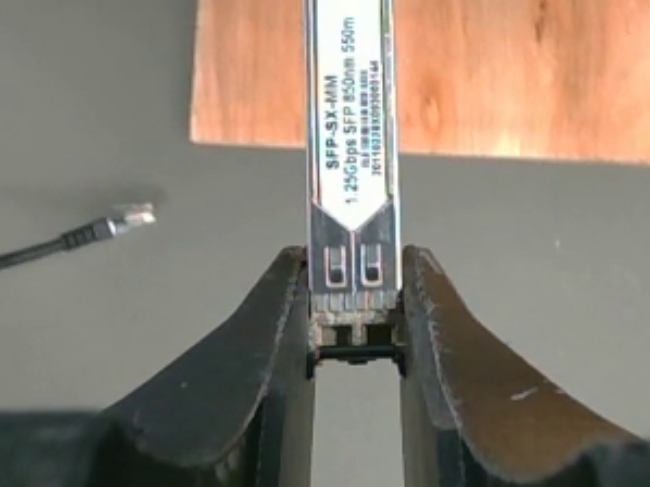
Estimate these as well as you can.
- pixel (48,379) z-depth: 43.0 cm
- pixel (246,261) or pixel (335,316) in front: Pixel (335,316)
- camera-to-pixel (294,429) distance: 8.9 cm
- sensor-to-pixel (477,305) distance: 40.7 cm
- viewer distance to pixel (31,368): 43.0 cm
